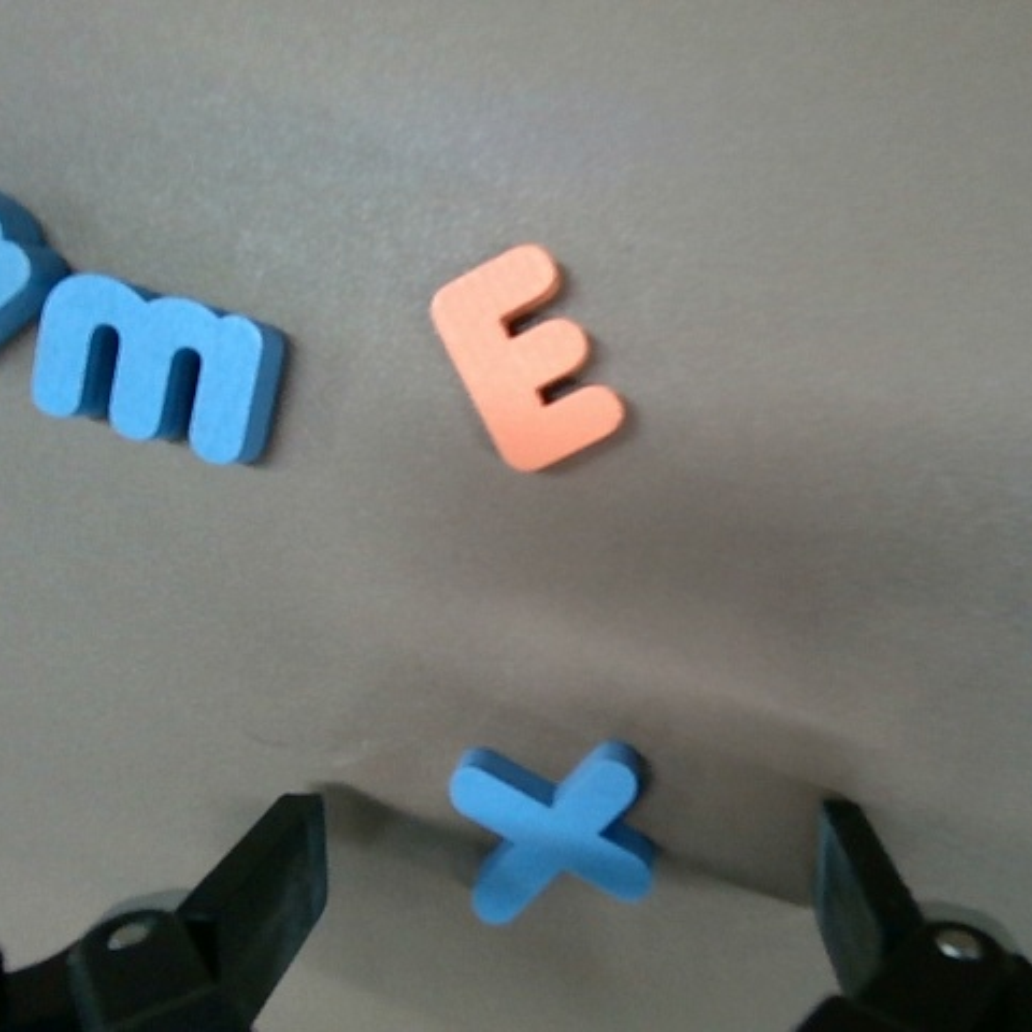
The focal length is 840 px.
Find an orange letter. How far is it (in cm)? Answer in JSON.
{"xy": [504, 370], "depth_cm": 12.8}
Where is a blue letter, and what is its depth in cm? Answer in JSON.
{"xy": [170, 366], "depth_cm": 13.2}
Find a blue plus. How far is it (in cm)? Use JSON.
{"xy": [562, 828], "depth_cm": 13.9}
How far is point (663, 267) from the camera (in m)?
0.132
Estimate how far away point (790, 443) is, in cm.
13.4
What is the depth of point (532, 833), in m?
0.139
